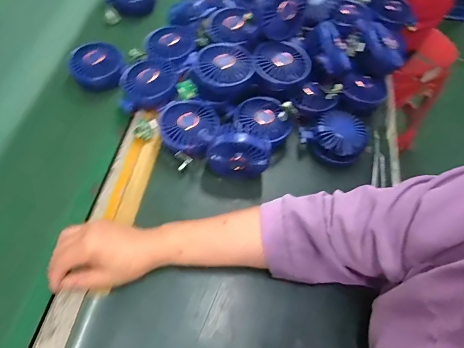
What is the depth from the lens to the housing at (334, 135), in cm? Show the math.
Edges: (299, 138), (369, 138)
Real size parallel to the image plane: about 11.1 cm
Size in the image = 369 - 299 = 70 px
Focal length: about 340 px
Depth = focal length * real size / size in the image = 340 * 11.1 / 70 = 53.9 cm
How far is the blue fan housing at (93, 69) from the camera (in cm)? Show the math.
Edges: (68, 66), (125, 66)
Real size parallel to the image plane: about 10.0 cm
Size in the image = 125 - 68 = 57 px
Depth = focal length * real size / size in the image = 340 * 10.0 / 57 = 59.6 cm
